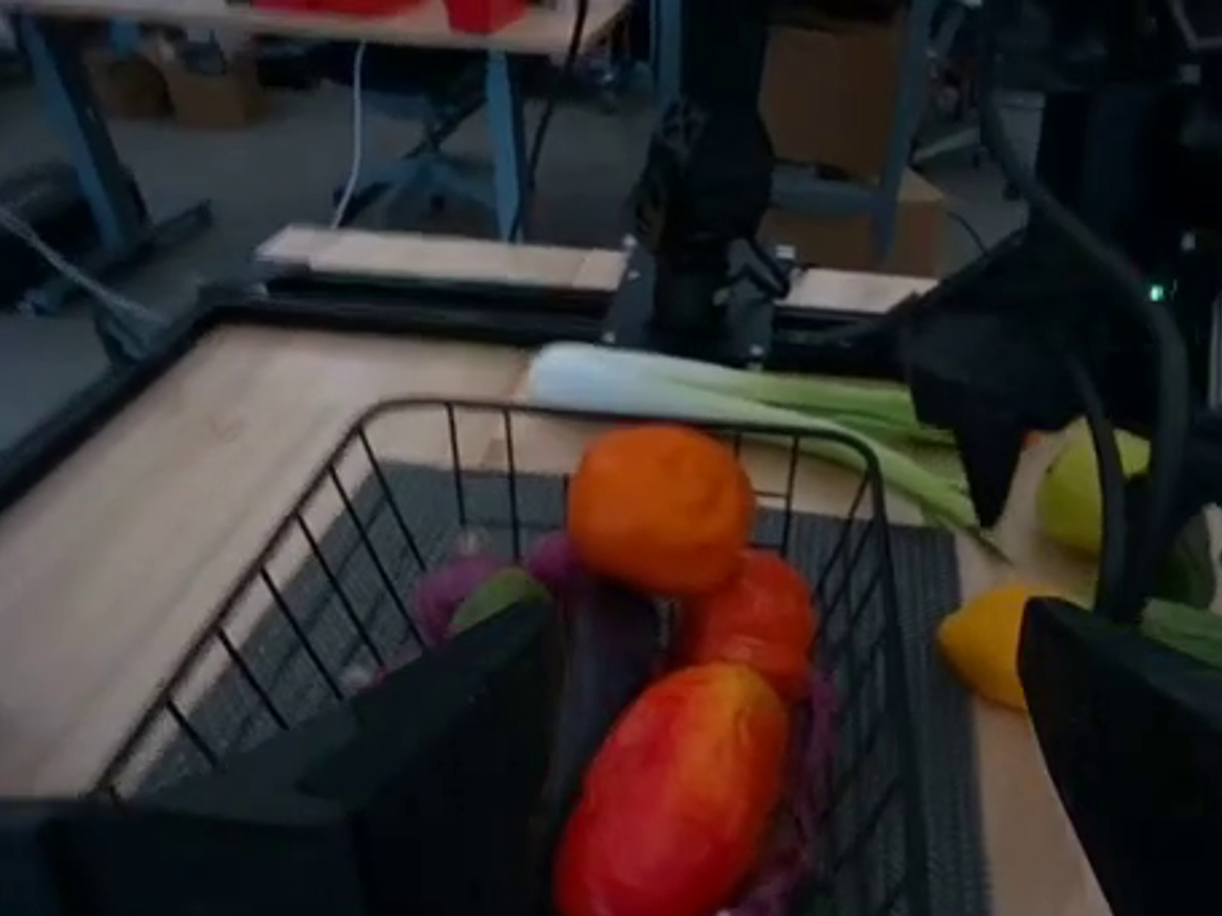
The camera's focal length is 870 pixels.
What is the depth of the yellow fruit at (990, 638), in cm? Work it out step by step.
Actual size ≈ 5.4 cm
Edges: (974, 689), (1010, 582)
Apparent size = √((1010 − 974)² + (689 − 582)²) = 113 px
Depth = focal length × actual size ÷ apparent size = 870 × 5.4 ÷ 113 = 41.6 cm
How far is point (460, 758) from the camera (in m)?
0.074
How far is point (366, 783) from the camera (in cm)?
6.1
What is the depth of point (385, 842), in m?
0.061
